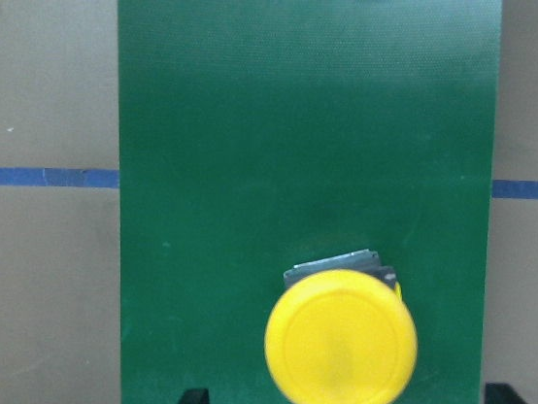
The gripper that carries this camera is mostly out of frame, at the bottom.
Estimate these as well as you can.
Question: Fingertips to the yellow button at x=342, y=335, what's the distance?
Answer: Close to 0.030 m.

